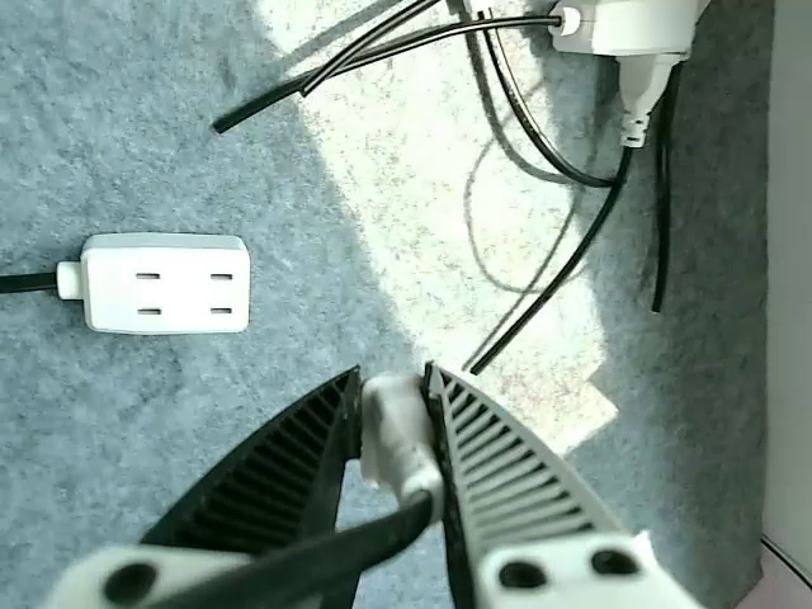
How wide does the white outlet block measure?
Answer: approx. 3.5 cm
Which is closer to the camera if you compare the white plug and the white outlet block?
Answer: the white plug
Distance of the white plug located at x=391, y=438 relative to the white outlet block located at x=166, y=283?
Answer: approx. 12.1 cm
